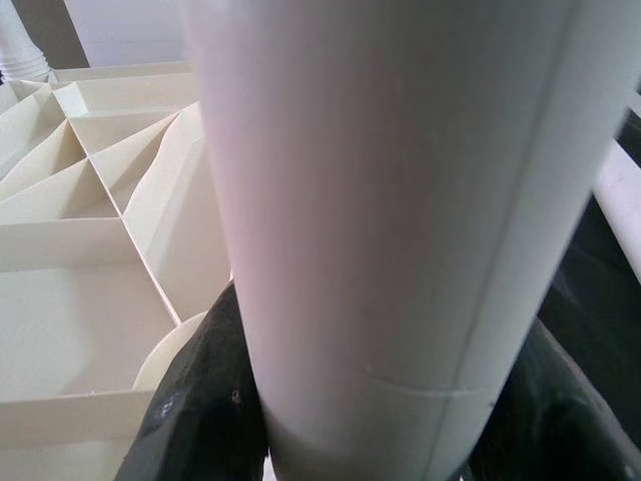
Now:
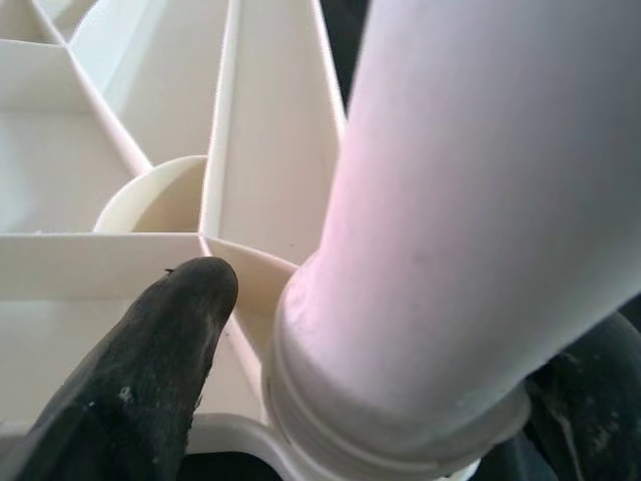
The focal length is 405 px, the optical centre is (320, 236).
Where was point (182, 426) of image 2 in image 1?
on the gripper
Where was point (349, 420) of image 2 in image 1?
out of view
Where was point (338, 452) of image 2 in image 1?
out of view
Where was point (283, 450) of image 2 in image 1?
out of view
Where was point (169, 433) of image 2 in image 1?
on the gripper
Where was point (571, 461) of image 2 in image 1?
on the gripper
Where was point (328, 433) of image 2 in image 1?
out of view
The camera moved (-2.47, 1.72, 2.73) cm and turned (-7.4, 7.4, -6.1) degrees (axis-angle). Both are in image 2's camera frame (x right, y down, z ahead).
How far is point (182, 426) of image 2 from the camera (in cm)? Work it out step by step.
Same point in image 1: it moves with the camera, so can't triangulate
Depth by eye ≈ 6.3 cm
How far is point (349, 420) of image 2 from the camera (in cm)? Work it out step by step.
Same point in image 1: out of view, so can't triangulate
Depth by eye ≈ 7.0 cm
